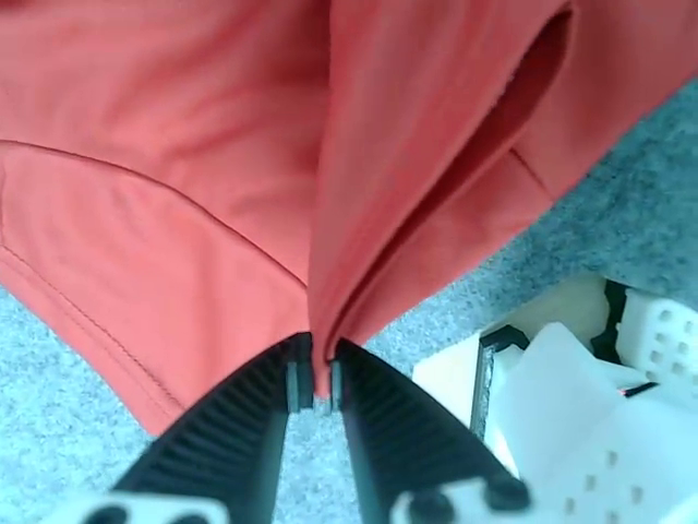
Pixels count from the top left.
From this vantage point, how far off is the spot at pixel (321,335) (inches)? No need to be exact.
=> Close to 5 in.
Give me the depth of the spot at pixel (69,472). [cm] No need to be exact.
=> 22 cm.
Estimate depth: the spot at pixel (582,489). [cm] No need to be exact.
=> Around 12 cm.
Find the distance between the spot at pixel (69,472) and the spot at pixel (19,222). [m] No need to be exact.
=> It's about 0.12 m.
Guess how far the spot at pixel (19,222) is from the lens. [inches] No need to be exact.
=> 7 in from the camera.
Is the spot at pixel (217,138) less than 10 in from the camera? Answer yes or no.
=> yes
